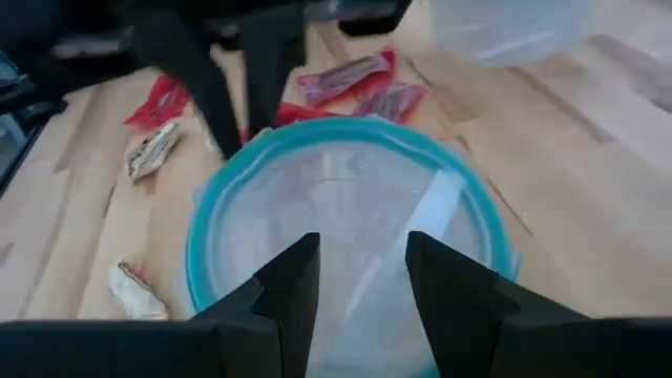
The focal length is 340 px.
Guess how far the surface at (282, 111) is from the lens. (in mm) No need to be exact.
331 millimeters

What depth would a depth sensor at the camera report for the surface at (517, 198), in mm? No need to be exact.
217 millimeters

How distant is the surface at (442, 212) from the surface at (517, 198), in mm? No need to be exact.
122 millimeters

